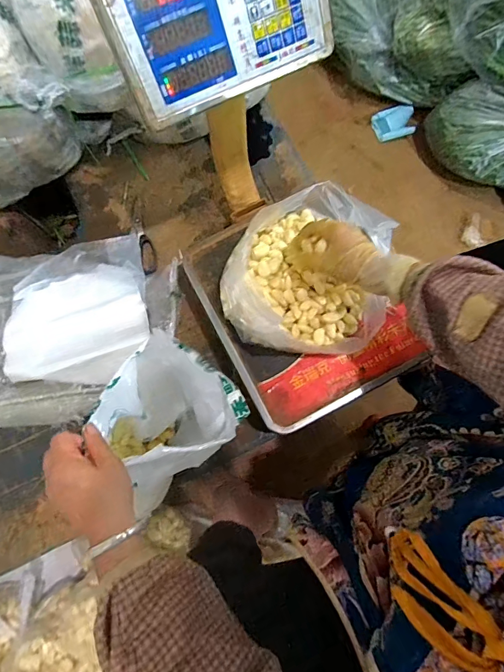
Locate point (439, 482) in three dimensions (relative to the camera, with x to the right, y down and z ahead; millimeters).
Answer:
(215, 169, 440)

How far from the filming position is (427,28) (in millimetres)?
808

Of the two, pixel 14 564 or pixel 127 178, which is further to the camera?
pixel 127 178

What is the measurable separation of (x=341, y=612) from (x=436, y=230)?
82.5 centimetres

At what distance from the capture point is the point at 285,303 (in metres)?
0.552

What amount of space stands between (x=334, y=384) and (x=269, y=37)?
44.1cm

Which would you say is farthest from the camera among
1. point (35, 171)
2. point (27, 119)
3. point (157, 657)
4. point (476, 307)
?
point (35, 171)

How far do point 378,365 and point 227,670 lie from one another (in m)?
0.406

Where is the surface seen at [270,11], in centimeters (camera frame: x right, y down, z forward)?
(2.0, -35.1, 41.4)

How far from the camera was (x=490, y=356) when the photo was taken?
1.137 ft

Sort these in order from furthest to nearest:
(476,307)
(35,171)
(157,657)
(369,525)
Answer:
(35,171)
(369,525)
(476,307)
(157,657)

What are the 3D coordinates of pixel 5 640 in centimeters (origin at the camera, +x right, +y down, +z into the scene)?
(-41.5, 51.3, 64.5)

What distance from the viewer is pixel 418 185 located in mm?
897

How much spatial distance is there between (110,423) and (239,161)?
468mm

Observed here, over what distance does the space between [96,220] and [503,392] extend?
0.704 meters

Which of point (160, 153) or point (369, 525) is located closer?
point (369, 525)

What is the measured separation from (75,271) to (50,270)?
1.76 inches

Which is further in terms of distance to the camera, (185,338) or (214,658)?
(185,338)

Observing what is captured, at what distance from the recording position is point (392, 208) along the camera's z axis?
903mm

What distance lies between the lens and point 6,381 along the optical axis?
0.637 metres

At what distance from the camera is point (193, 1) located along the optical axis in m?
0.390

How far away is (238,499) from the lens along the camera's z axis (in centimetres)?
68.4

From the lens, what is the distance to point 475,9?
0.730m
